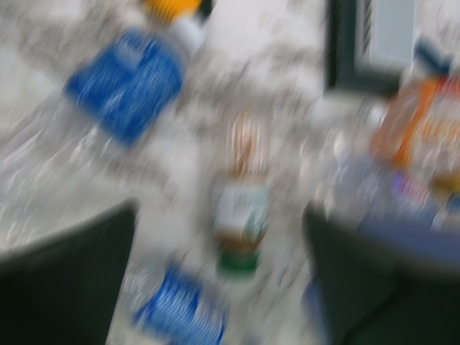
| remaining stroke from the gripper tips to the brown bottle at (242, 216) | 5 centimetres |
